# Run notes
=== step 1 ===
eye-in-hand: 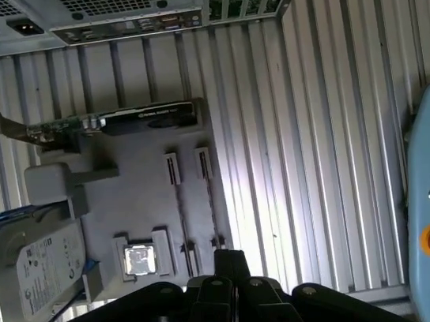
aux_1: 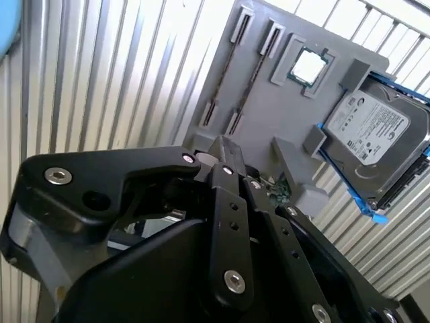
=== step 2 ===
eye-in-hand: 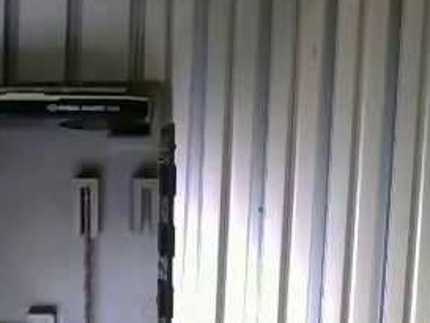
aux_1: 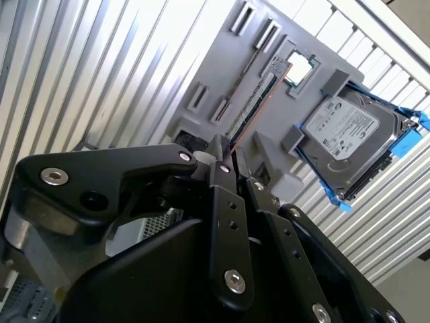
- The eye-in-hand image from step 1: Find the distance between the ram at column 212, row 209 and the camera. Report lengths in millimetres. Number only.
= 365
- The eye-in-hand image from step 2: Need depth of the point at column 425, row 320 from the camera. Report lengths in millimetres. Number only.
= 419
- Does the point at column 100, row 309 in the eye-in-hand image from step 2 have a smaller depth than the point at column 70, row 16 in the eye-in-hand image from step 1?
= no
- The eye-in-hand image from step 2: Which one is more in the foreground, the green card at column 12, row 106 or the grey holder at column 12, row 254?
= green card
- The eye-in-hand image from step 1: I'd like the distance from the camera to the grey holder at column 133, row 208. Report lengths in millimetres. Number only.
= 361
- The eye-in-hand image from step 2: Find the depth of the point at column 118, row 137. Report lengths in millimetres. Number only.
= 377
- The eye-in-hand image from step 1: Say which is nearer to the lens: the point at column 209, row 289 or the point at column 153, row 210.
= point at column 209, row 289
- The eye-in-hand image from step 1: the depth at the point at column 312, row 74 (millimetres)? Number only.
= 371
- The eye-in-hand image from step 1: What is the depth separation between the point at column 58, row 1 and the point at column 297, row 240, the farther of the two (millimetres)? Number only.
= 110
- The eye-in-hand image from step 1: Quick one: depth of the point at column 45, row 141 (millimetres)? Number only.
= 306
